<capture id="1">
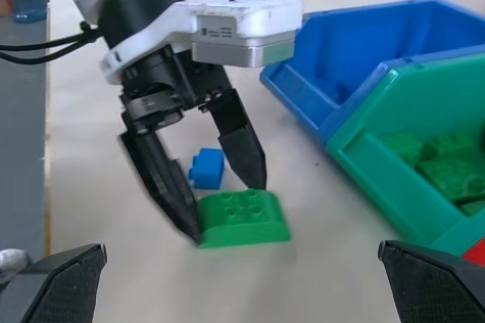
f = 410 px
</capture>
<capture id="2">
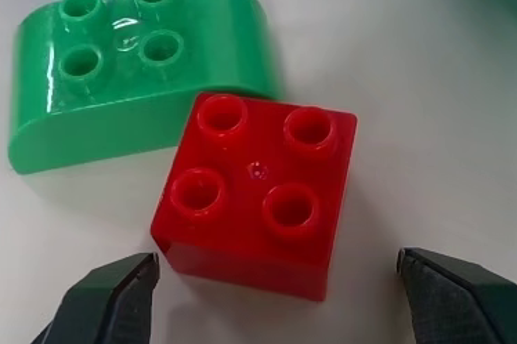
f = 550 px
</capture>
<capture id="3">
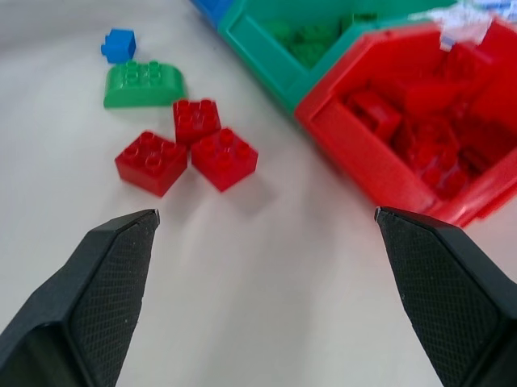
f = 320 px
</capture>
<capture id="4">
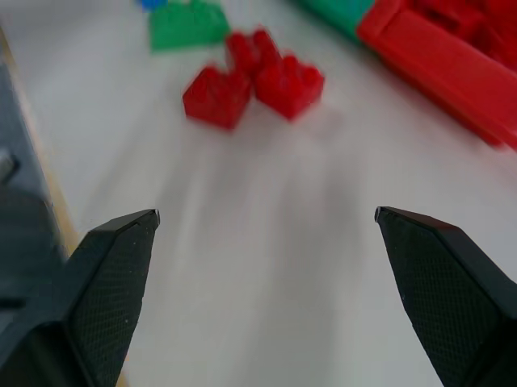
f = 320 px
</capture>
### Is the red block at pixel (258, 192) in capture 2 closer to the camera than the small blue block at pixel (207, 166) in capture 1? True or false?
true

